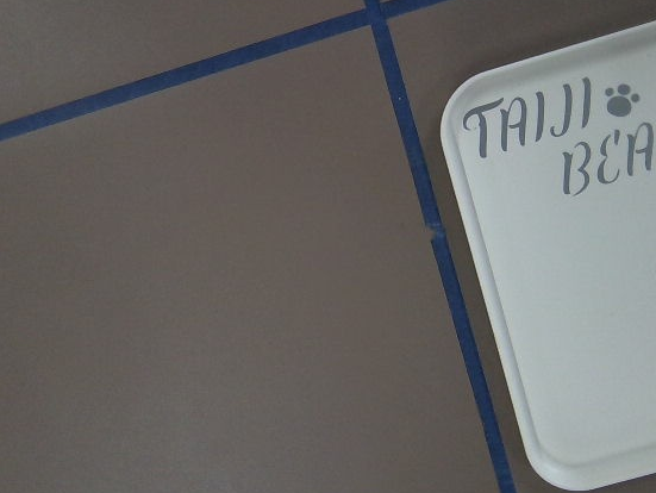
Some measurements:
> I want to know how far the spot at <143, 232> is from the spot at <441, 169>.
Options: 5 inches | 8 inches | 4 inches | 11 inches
8 inches
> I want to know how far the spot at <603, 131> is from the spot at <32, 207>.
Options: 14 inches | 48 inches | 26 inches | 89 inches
14 inches
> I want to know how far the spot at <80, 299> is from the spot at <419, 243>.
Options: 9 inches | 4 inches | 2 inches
9 inches
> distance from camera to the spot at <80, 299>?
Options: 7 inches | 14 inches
14 inches
